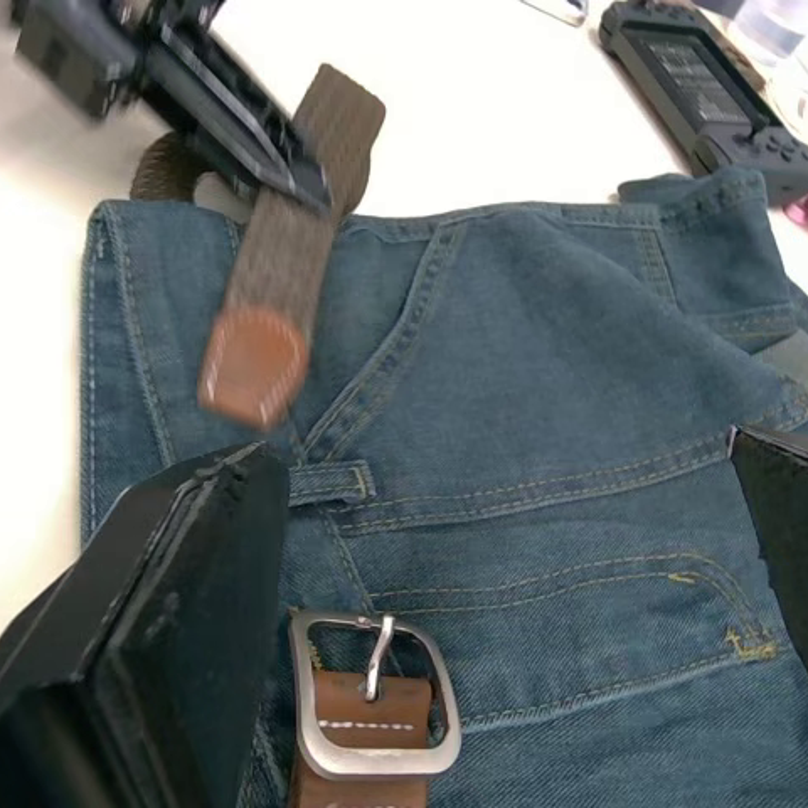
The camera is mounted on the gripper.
> After exchanging the two side halves of this picture, would the left half contain the denim shorts seen at column 536, row 374?
yes
> If you cut the photo in half but wanted to keep the denim shorts seen at column 536, row 374, which half would you throw away, left or right?
left
